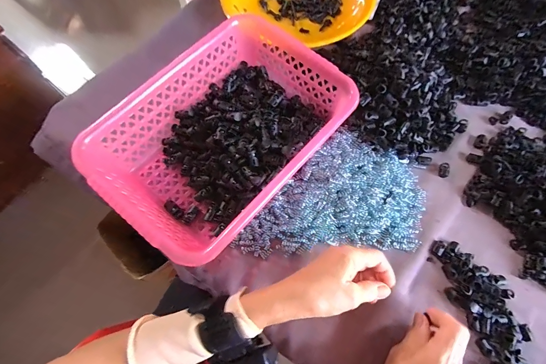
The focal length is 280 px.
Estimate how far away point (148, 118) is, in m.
0.330
